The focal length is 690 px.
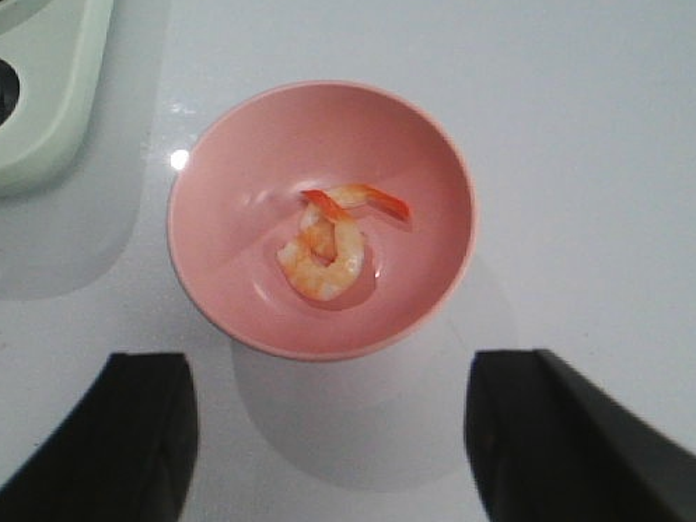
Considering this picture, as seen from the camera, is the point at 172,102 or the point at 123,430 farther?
the point at 172,102

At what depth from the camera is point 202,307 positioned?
0.283 m

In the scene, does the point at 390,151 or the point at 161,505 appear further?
the point at 390,151

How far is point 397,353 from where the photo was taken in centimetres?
33.7

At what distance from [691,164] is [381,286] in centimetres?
18.1

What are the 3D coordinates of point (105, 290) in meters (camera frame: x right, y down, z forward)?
(-0.124, 0.015, 0.350)

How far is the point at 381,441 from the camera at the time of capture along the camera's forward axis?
1.057ft

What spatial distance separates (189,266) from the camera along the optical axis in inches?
11.65

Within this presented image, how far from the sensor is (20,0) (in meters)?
0.345

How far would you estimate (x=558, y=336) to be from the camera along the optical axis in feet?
1.113

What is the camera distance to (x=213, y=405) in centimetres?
32.8

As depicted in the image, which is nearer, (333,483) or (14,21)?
(333,483)

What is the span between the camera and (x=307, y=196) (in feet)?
1.117

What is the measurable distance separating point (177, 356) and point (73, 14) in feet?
0.996

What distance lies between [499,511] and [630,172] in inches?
12.44

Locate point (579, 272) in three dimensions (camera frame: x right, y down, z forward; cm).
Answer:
(11.5, 0.5, 35.1)

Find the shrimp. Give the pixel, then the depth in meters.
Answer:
(326, 249), 0.336 meters

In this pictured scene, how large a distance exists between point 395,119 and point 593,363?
14.7 cm
